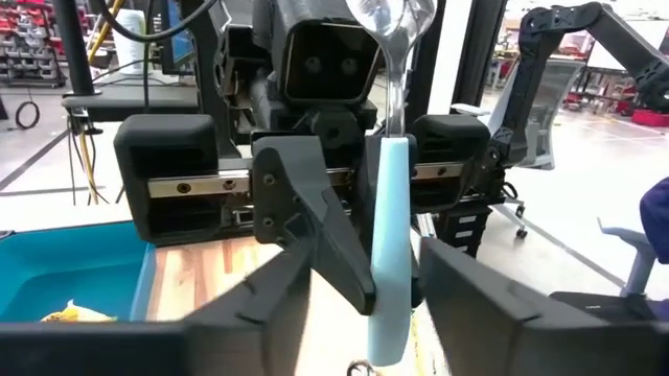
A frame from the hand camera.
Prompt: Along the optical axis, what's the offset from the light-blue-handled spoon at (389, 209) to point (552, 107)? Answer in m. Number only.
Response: 2.09

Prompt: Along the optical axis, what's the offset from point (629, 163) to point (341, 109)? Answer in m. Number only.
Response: -3.71

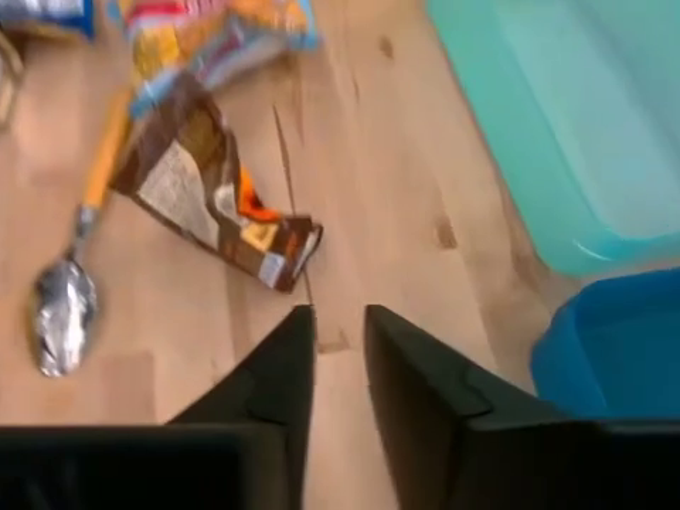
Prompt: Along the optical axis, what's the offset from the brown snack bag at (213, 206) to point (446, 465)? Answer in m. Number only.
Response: -0.16

